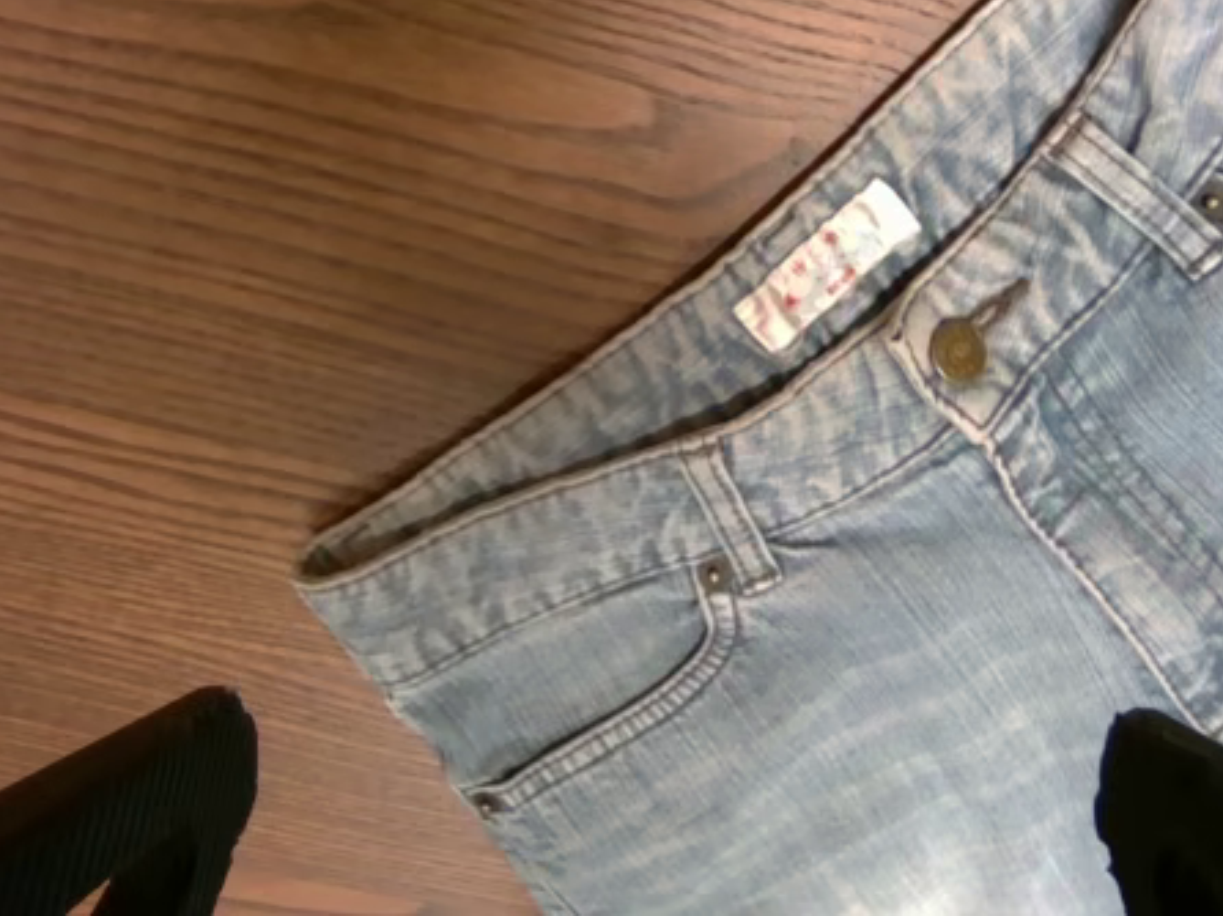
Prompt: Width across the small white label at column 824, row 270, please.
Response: 2 centimetres

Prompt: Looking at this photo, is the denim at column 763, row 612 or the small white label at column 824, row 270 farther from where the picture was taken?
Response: the denim

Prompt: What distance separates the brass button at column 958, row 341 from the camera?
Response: 25 centimetres

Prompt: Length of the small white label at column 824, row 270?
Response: 5 centimetres

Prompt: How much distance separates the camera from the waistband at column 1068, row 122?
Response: 23 centimetres

